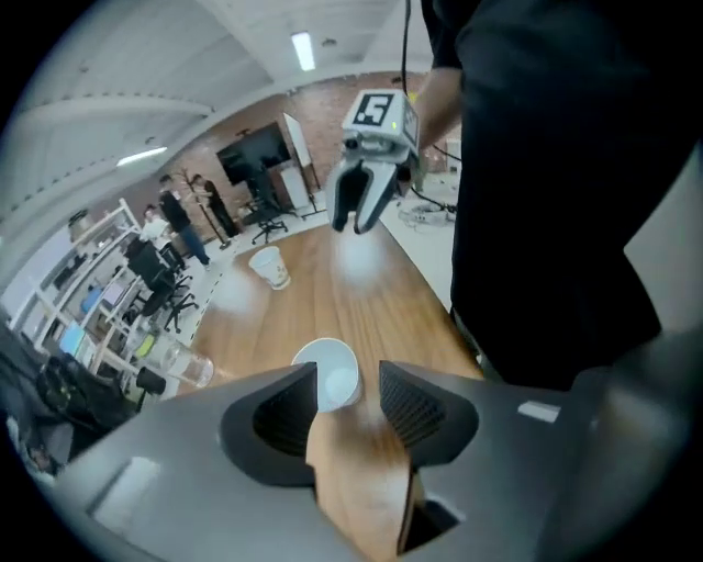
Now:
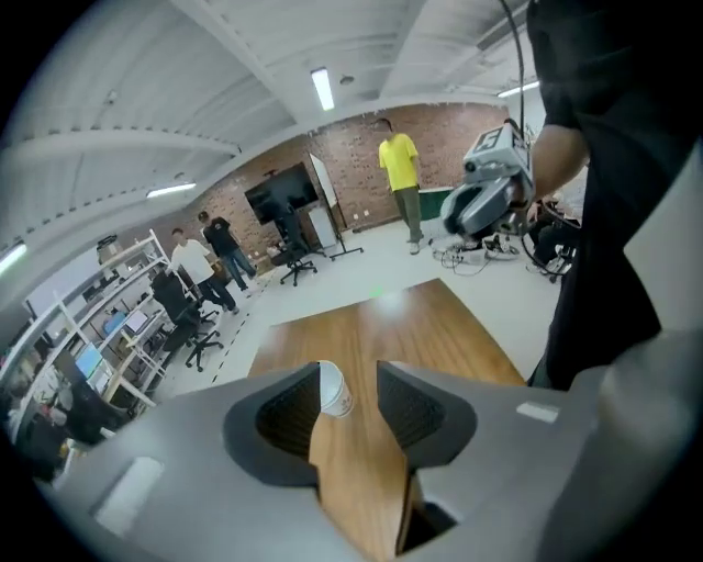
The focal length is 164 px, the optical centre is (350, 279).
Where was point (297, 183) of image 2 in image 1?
[270, 143]
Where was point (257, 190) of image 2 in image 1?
[229, 151]
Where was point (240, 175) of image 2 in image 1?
[211, 135]
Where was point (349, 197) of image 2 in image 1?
[324, 157]
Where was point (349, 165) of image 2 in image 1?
[326, 126]
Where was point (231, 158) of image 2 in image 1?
[203, 119]
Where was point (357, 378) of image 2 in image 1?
[295, 267]
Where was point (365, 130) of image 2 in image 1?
[345, 91]
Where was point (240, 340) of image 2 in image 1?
[214, 299]
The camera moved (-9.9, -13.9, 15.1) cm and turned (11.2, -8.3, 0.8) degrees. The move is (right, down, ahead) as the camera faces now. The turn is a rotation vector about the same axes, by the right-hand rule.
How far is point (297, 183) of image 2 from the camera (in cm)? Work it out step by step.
Match in image 1: (270, 143)
Lens distortion: too large to triangulate
Estimated depth ≈ 246.6 cm
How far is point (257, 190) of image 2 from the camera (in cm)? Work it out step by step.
Match in image 1: (229, 151)
Lens distortion: too large to triangulate
Estimated depth ≈ 250.2 cm
